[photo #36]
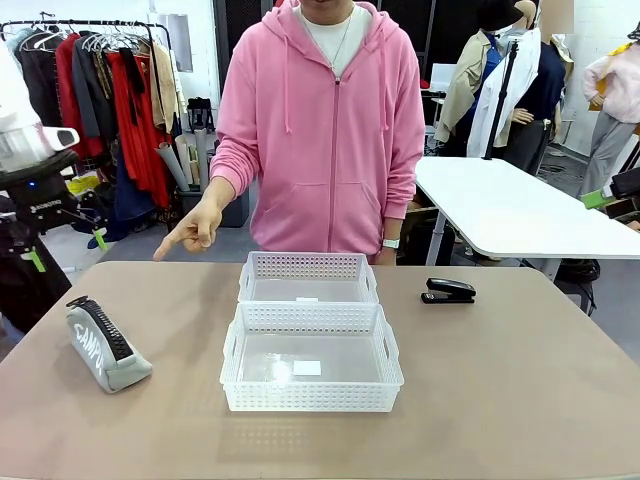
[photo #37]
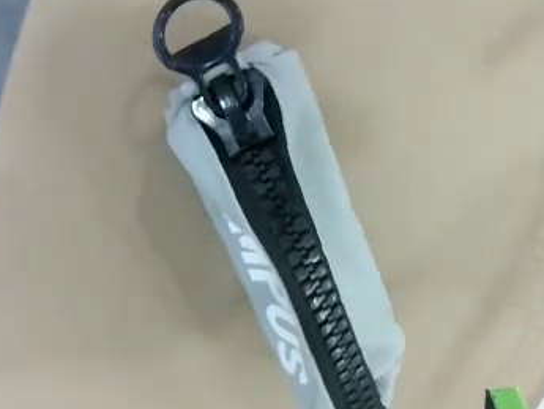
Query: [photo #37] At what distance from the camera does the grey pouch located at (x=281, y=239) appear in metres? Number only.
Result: 0.242
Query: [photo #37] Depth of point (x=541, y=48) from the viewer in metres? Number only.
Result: 0.320
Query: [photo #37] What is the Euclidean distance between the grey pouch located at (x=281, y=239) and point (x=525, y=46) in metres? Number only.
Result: 0.204
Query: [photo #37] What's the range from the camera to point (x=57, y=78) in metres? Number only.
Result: 0.302
